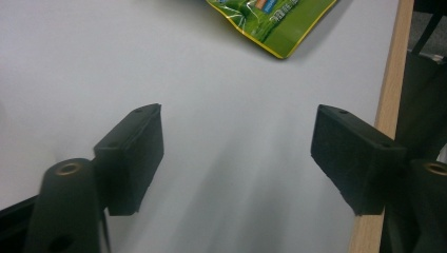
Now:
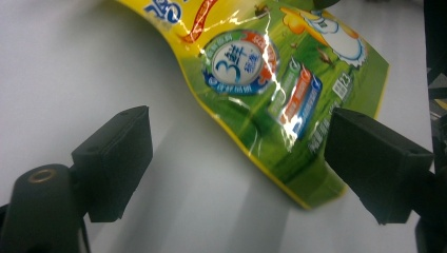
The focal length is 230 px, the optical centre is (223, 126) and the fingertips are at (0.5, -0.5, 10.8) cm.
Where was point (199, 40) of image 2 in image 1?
out of view
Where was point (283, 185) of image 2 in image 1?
[262, 44]
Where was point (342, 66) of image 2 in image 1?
out of view
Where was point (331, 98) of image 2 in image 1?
out of view
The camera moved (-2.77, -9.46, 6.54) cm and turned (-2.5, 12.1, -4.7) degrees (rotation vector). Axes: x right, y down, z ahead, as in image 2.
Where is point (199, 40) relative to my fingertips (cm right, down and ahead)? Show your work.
In image 1: out of view, so can't triangulate
Depth by eye ≈ 12.0 cm
Right of the camera = (x - centre x) * depth / focal length = (199 - 223) * 12.0 / 230 = -1.3 cm
Down from the camera = (y - centre y) * depth / focal length = (40 - 126) * 12.0 / 230 = -4.5 cm
From the fingertips = (right, down, depth) - fingertips = (-1.3, -4.5, 12.0) - (0.5, -0.5, 10.8) = (-1.8, -4.0, 1.2) cm
Would the fingertips close on that exact spot? no
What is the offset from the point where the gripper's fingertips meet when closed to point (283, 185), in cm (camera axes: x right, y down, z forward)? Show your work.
In image 1: (262, 44)
Lens distortion: small
Corrected for the turn = (262, 44) rotated by (2.5, -12.1, 4.7) degrees = (220, 35)
Parallax in y = 35 - 185 = -150 px
Pixels from centre = 35 - 126 = -91 px
Depth = (focal length * move down - pixels from centre * move ahead) / parallax = (230 * (-9.46) - (-91) * 6.54) / (-150) = (-2175.8 - (-595.14)) / (-150) = -1580.66 / (-150) = 10.5 cm
Right of the camera = (x - centre x) * depth / focal length = (283 - 223) * 10.5 / 230 = 2.7 cm
Down from the camera = (y - centre y) * depth / focal length = (185 - 126) * 10.5 / 230 = 2.7 cm
From the fingertips = (right, down, depth) - fingertips = (2.7, 2.7, 10.5) - (0.5, -0.5, 10.8) = (2.2, 3.2, -0.3) cm
Would the fingertips close on that exact spot? no
